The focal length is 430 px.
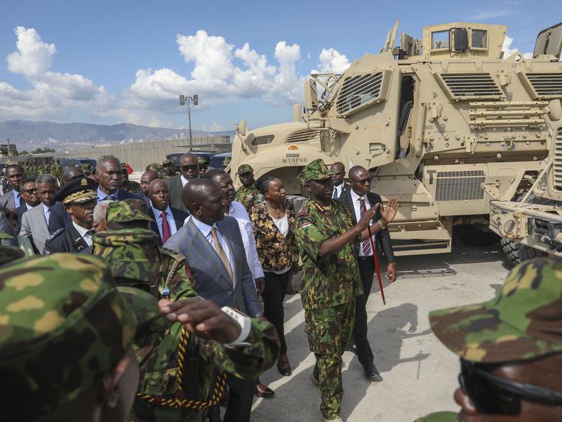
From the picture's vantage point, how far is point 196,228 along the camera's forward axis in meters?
2.47

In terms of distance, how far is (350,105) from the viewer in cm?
674

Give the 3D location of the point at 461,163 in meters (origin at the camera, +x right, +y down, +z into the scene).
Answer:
(2.78, -0.73, 6.56)

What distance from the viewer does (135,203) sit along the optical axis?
225 centimetres

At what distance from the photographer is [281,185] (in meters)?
3.82

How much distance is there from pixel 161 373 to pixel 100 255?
1.90 ft

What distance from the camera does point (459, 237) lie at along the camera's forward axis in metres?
8.08

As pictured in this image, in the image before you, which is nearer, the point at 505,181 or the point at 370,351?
the point at 370,351

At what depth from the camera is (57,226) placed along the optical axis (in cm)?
373

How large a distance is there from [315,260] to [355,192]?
1362 mm

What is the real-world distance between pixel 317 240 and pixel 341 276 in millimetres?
370

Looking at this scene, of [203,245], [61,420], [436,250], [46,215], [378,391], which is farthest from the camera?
[436,250]

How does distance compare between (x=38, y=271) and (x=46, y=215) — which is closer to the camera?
(x=38, y=271)

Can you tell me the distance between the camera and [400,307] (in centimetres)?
513

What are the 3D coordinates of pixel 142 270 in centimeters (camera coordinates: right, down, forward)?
(-56, 24, 179)

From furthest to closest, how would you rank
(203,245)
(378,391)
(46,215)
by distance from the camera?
(46,215), (378,391), (203,245)

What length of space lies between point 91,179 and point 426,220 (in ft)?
14.5

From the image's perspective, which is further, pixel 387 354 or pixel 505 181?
pixel 505 181

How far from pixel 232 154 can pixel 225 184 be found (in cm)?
449

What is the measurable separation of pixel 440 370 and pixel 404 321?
1.07 metres

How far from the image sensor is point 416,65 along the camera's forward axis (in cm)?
639

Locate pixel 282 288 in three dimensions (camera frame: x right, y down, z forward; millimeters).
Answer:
(15, 708, 3958)

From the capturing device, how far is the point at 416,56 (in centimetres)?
774
